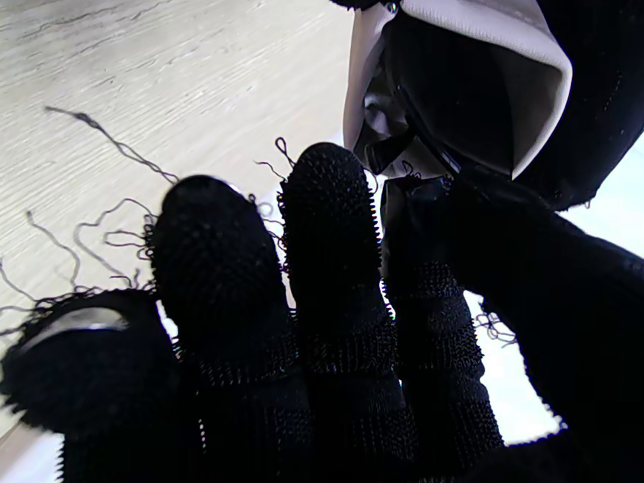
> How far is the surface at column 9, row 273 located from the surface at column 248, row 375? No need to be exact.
0.26 metres
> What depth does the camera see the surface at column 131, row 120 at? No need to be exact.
0.27 metres
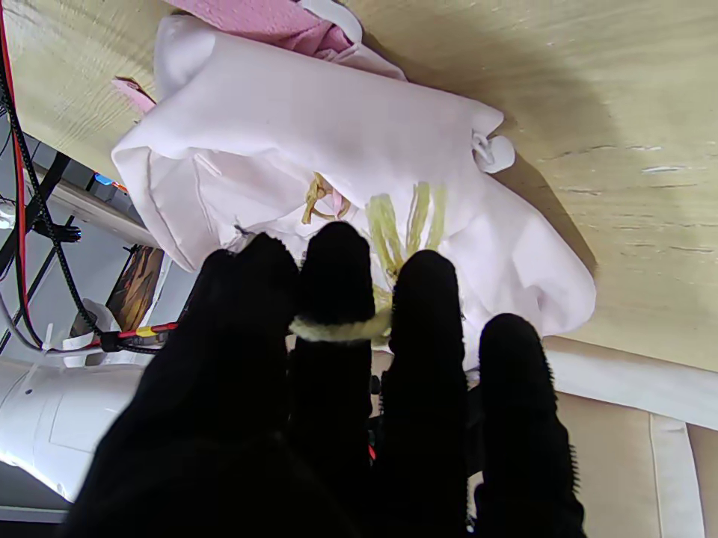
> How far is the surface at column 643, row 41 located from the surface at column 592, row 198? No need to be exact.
0.12 metres
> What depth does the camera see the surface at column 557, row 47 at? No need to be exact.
0.18 metres
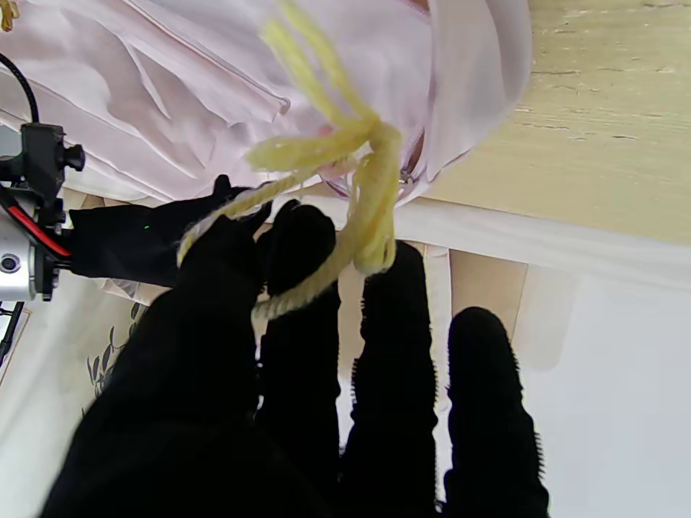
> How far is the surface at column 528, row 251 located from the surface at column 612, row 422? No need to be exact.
0.19 metres
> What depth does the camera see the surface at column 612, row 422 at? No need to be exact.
0.42 metres
